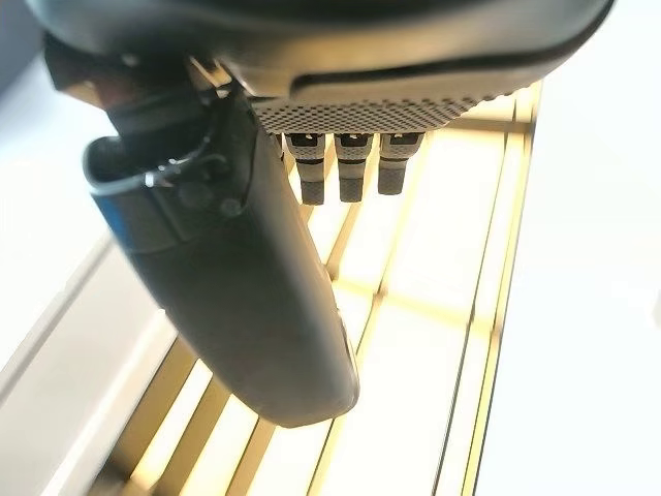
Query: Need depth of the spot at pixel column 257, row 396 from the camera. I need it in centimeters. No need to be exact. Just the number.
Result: 7
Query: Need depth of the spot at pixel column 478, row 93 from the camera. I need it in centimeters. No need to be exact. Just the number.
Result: 6
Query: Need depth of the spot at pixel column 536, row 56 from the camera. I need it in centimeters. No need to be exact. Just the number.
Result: 5
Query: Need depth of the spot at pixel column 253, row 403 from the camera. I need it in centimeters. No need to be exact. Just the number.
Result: 7
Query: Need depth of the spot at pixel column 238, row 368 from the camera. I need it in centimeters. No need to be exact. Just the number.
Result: 7
